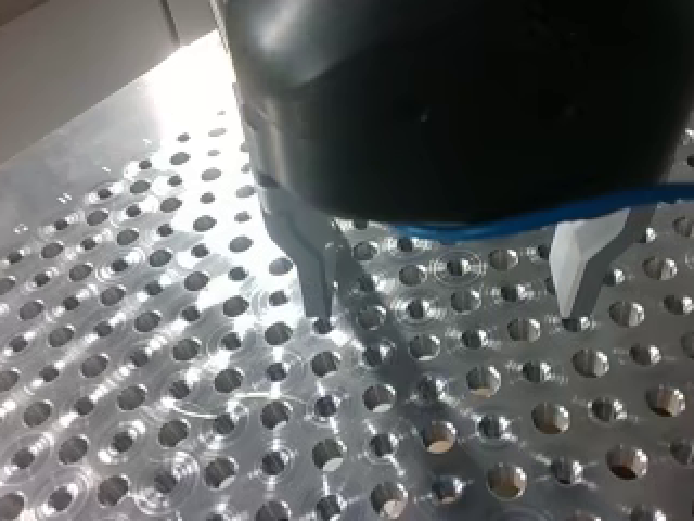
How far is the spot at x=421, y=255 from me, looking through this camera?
20.8 cm
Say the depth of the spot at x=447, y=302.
19.2 cm
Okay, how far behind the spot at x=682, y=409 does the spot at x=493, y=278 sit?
4.0 cm
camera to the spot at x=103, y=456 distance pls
18.2 cm
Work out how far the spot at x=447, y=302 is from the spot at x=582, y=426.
5.3 cm
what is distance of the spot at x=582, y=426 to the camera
15.7 cm
